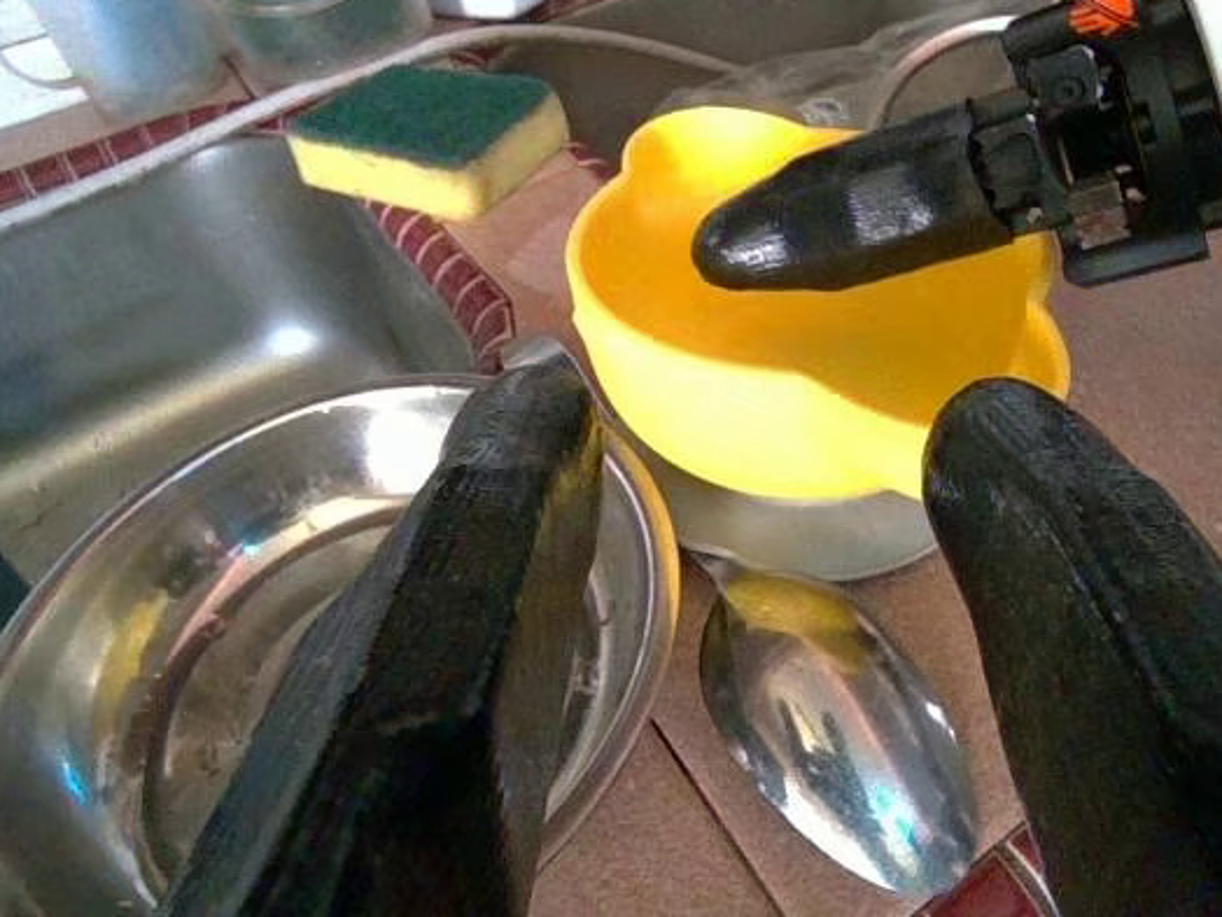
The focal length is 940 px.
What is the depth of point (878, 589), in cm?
22.1
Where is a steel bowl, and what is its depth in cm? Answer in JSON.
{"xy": [122, 694], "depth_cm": 21.7}
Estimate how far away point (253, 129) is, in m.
0.474
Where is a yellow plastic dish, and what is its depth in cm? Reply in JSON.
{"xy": [775, 393], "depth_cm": 18.4}
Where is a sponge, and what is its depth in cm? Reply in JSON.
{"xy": [434, 141], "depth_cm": 37.2}
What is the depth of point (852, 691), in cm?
20.1
